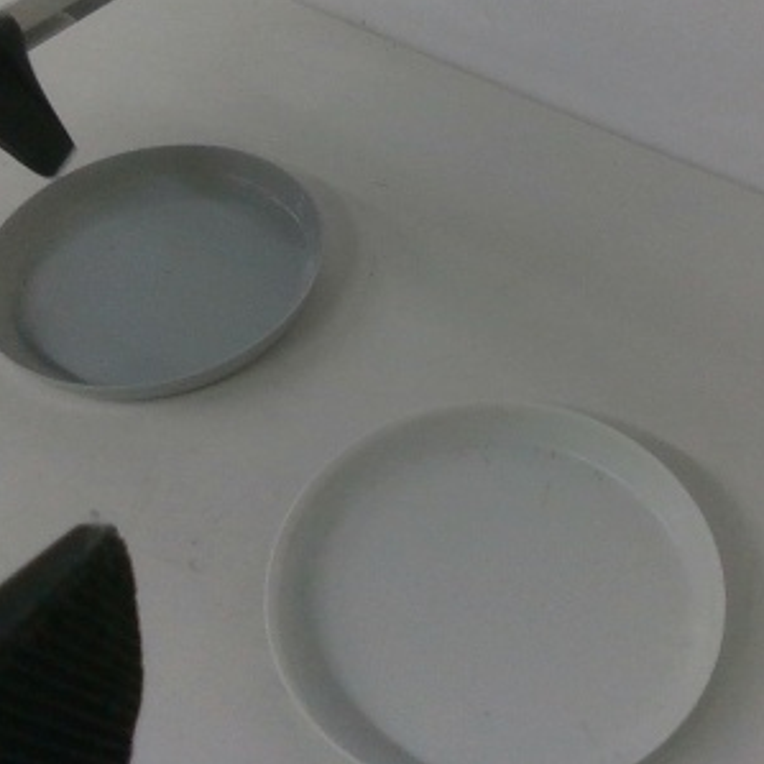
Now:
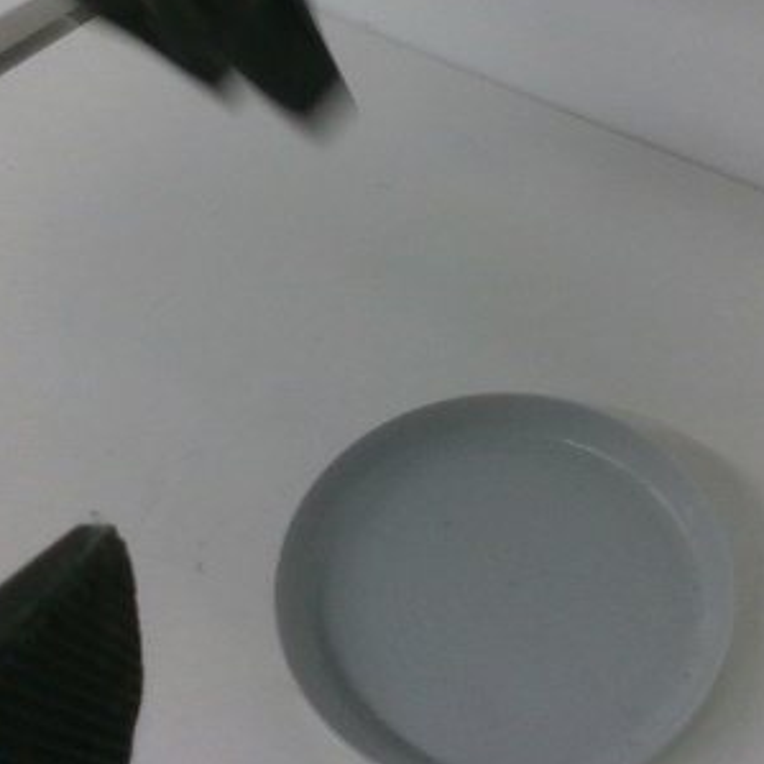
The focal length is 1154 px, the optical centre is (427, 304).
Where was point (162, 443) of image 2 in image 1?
[156, 442]
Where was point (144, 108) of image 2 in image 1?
[140, 106]
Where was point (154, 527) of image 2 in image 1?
[147, 526]
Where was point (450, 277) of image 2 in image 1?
[445, 279]
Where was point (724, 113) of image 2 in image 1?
[719, 120]
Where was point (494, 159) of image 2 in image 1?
[490, 162]
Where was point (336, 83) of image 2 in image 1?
moved
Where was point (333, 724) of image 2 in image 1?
[325, 724]
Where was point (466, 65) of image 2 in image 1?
[462, 67]
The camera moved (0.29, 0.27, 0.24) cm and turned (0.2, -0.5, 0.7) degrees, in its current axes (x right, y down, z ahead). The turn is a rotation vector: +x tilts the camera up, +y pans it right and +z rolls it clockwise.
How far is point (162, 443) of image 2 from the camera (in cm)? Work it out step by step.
In image 1: (156, 442)
Lens distortion: small
Corrected for the turn = (156, 442) rotated by (-0.2, 0.5, -0.7) degrees = (168, 449)
Parallax in x = 168 - 162 = 6 px, too small to triangulate
Depth ≈ 55.7 cm
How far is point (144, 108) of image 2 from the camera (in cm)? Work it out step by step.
In image 1: (140, 106)
Lens distortion: small
Corrected for the turn = (140, 106) rotated by (-0.2, 0.5, -0.7) degrees = (148, 114)
Parallax in y = 114 - 108 = 6 px, too small to triangulate
Depth ≈ 73.1 cm
